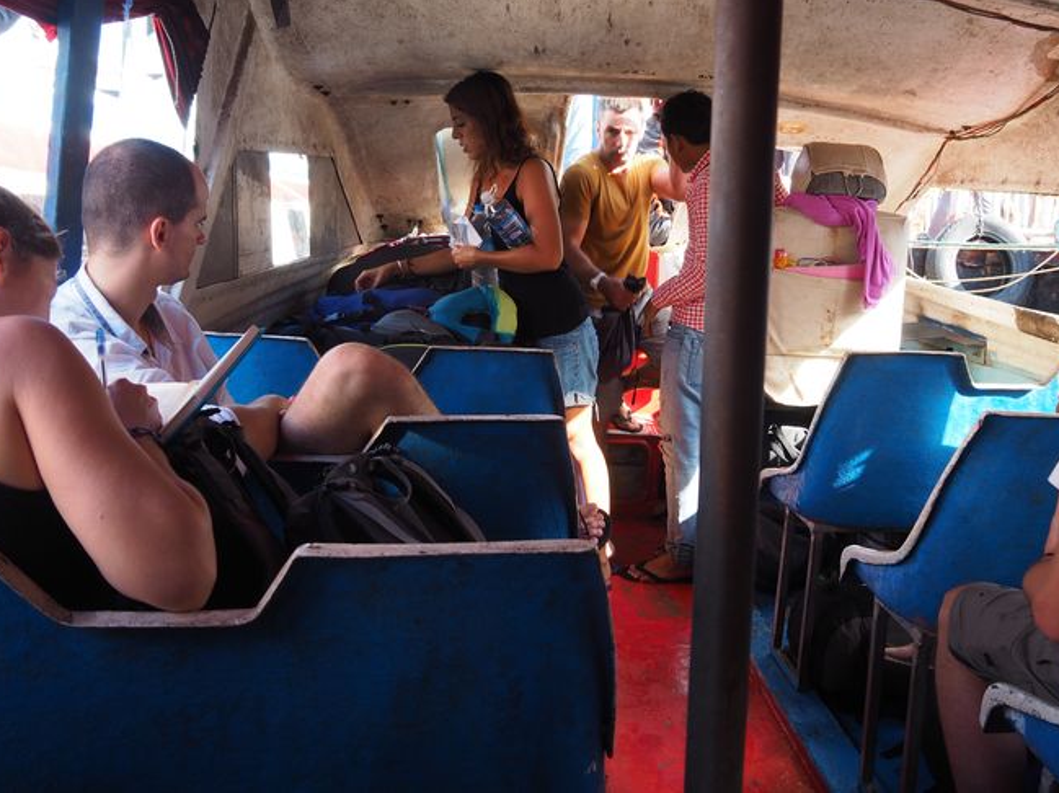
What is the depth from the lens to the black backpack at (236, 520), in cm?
117.9
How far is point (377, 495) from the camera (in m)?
1.291
